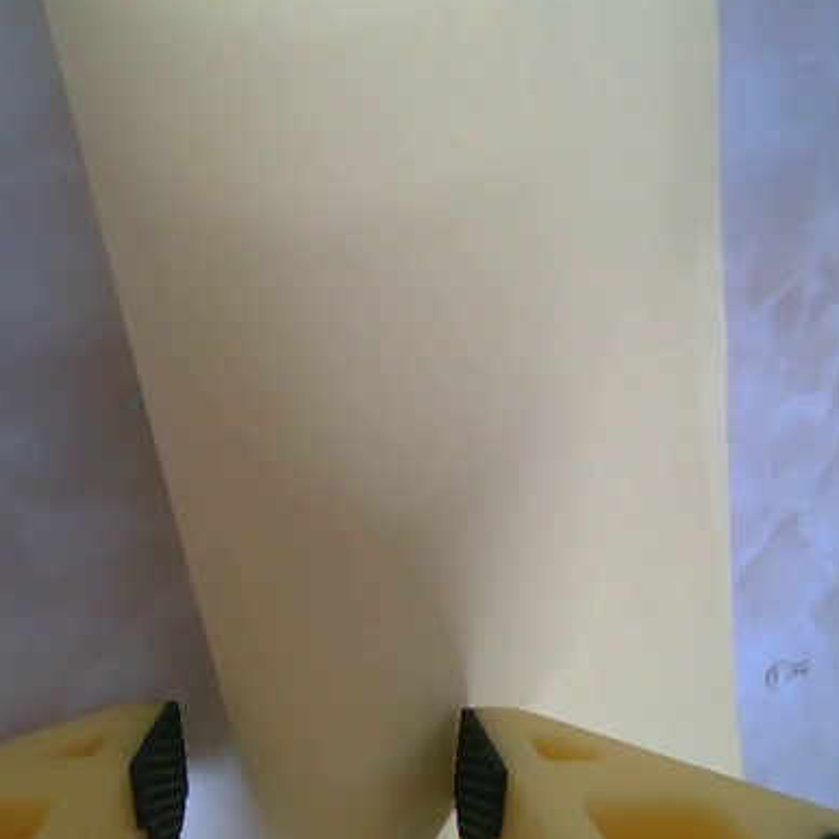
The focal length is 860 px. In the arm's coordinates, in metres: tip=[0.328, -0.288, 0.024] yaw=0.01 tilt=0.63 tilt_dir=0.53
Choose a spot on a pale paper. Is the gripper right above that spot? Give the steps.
Pale paper: at (403, 144)
Where the gripper would land: (284, 715)
Error right in the image ≈ 0.014 m
Error up in the image ≈ 0.065 m
Image right, in the arm's axes = (cos(yaw), sin(yaw)) = (cos(0.01), sin(0.01)) = (1.000, 0.010)
Image up, in the arm's axes = (-sin(yaw), cos(yaw)) = (-0.010, 1.000)
Move = error right * image right + error up * image up = 0.014 * (1.000, 0.010) + 0.065 * (-0.010, 1.000) = (0.013, 0.065) m
Target = tip + move = (0.328, -0.288) + (0.013, 0.065) = (0.341, -0.223) m
Length of the move = sqrt(0.013^2 + 0.065^2) = 0.066 m
Lined up (within 0.02 m)? 0.066 >= 0.02, so no
